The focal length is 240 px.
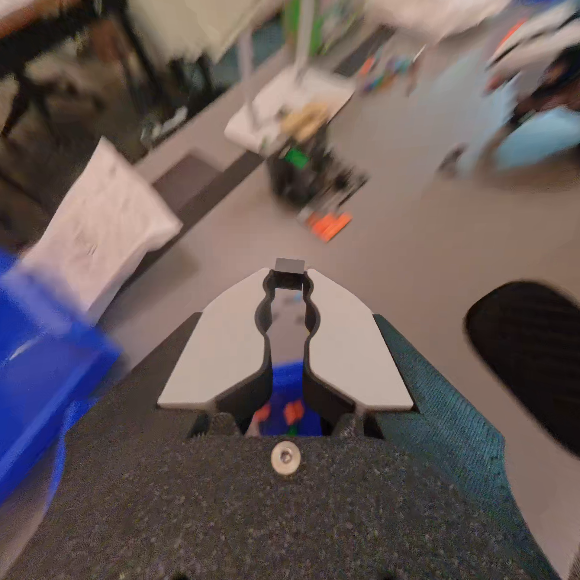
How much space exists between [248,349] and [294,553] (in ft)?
0.157

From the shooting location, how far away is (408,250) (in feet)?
1.126

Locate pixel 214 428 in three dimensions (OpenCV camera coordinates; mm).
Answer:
(-18, 32, 57)

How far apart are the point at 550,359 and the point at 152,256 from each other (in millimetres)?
521

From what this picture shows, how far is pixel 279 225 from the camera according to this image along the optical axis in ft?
1.243

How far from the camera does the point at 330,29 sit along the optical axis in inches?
19.93

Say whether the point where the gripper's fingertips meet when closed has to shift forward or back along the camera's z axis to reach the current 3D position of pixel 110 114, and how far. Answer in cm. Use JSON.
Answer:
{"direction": "forward", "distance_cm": 154.6}

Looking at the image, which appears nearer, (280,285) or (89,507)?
(89,507)

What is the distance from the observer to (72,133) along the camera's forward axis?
5.415 ft

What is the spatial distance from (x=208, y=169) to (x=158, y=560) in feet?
1.610

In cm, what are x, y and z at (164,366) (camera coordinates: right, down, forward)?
(-3.7, 2.3, 7.2)

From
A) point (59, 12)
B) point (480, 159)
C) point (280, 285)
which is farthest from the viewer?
point (59, 12)

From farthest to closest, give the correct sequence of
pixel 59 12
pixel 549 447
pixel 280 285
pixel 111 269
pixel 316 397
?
pixel 59 12, pixel 111 269, pixel 549 447, pixel 280 285, pixel 316 397

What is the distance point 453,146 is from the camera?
1.322ft

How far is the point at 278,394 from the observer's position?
28.2 centimetres

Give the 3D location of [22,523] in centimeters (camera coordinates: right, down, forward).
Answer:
(-28.6, 24.9, 26.1)

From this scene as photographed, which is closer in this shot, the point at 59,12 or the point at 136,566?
the point at 136,566

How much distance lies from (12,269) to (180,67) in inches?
76.73

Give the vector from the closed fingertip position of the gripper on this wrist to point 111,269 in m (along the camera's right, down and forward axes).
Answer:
(-0.235, -0.019, 0.179)

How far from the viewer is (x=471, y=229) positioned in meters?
0.345

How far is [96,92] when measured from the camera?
179.7 centimetres

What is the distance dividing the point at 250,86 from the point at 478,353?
506mm

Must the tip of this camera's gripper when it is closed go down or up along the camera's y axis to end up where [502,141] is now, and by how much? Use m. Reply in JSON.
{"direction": "up", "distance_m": 0.233}

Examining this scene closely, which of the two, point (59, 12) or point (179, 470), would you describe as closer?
point (179, 470)

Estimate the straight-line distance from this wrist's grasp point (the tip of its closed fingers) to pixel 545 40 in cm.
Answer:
40.2

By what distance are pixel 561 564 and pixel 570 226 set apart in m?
0.378

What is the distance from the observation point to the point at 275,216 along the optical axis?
15.20 inches
